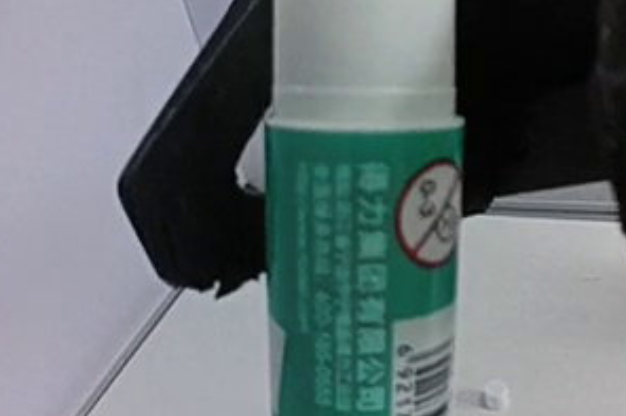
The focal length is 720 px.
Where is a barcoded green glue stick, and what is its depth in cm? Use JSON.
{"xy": [362, 129], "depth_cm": 6.1}
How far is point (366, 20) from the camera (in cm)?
6.0
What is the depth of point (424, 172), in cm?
6.2
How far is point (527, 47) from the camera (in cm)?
12.8
